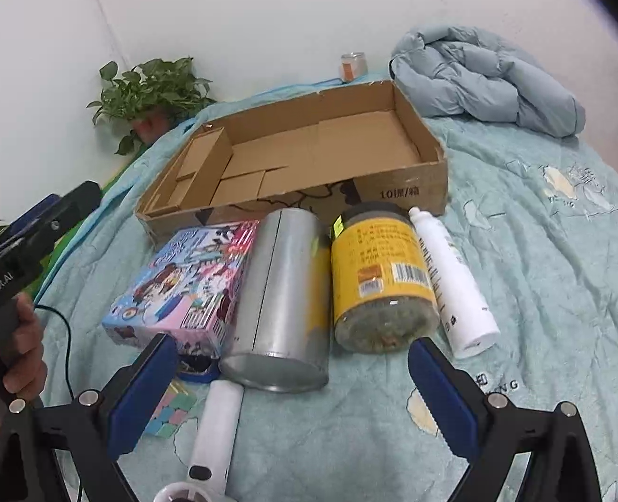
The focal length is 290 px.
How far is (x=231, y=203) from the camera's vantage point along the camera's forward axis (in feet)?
1.10

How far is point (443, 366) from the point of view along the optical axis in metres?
0.08

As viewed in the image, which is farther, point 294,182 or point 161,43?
point 161,43

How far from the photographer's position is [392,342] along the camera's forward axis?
22.7 centimetres

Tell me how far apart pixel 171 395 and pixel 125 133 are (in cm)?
115.1

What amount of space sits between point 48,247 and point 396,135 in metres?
0.52

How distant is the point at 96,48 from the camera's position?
2.289ft

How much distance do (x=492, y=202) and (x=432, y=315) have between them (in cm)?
21.5

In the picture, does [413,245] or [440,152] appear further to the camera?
[440,152]

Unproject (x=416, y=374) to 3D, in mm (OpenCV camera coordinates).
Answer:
(42, 48, 100)

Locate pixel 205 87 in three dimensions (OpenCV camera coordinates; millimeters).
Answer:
(-389, -635, 945)

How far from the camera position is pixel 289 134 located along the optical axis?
0.60m

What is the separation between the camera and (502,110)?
1.412 ft

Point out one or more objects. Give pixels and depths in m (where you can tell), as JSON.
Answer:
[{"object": "pastel puzzle cube", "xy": [171, 417], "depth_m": 0.217}, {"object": "shallow brown cardboard tray", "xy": [402, 193], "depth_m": 0.311}, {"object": "white plastic bottle", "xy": [454, 285], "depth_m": 0.225}, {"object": "pale blue quilted cloth", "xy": [549, 280]}, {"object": "crumpled light blue padded jacket", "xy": [487, 82], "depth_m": 0.429}, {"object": "yellow-labelled clear plastic jar", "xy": [383, 276]}]

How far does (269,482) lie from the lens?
6.91 inches

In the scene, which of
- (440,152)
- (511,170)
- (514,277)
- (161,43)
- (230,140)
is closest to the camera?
(514,277)

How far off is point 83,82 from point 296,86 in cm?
80.0

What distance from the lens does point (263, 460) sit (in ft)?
0.62
